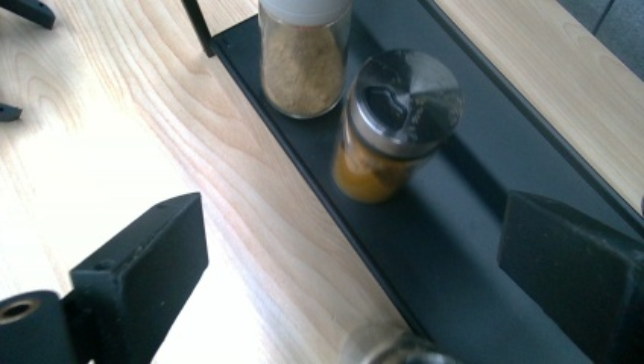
### Between the surface at <34, 220> and the orange jar at <395, 126>, how far is it? A rough figure will do.
~29 cm

### Please tell me whether the orange jar at <395, 126> or the tan jar at <304, 52> is farther from the camera.
The tan jar is the farther one.

### What's the depth of the surface at <63, 52> in this frame? A rough figure will do.
Roughly 32 cm.

